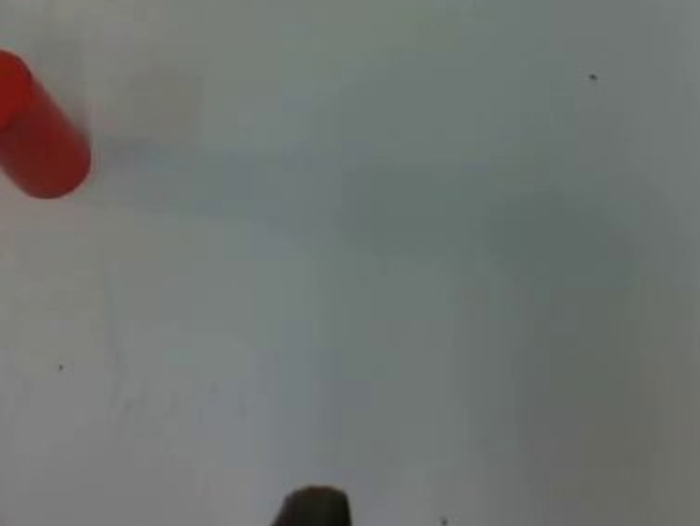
What is the Euclidean distance between the cylinder seen at (x=17, y=123) and the spot at pixel (x=357, y=376)? Report lengths in centimeters. Approx. 13.7 cm.
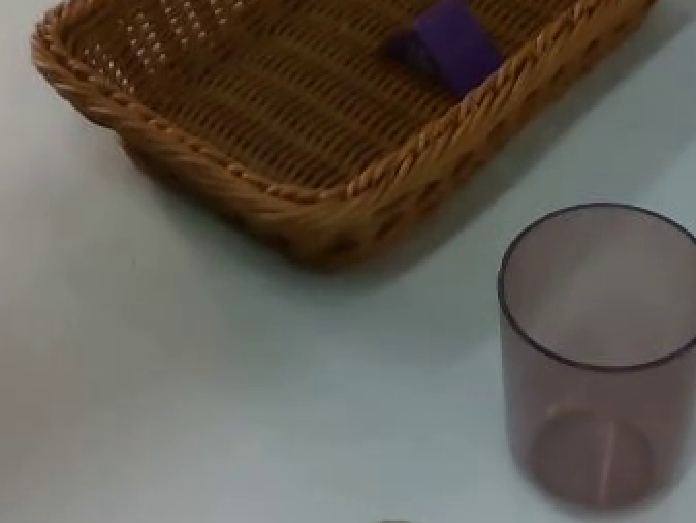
What is the Euclidean distance between the spot at pixel (x=333, y=71) and the purple triangular block seen at (x=447, y=46)? Report lengths in centimeters. Approx. 6.1 cm.
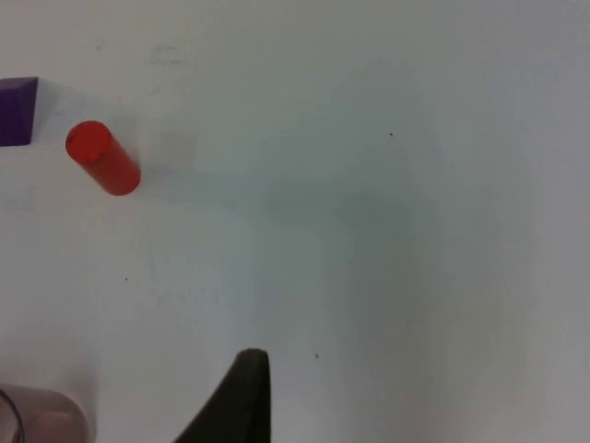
What is the Euclidean distance between the red cylinder seen at (x=103, y=158) and the translucent brownish cup seen at (x=45, y=414)? Report lengths in centimeters. Approx. 15.5 cm.
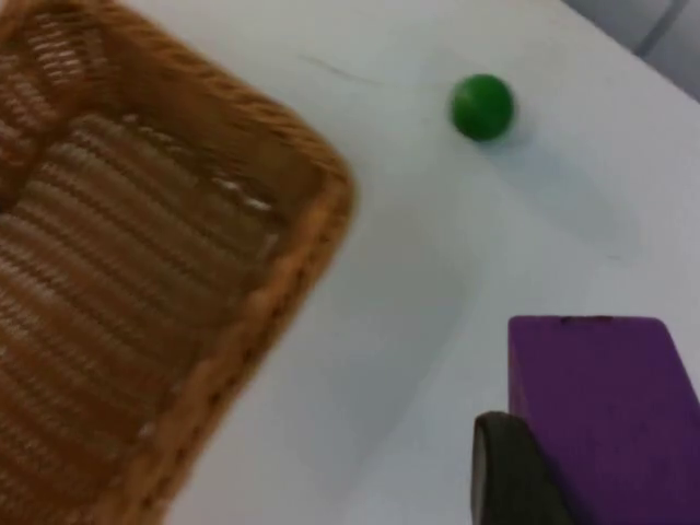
What is the Euclidean distance between the green ball seen at (x=481, y=106) and the purple block seen at (x=602, y=416)? Report lengths in centimeters. Approx. 36.4 cm.
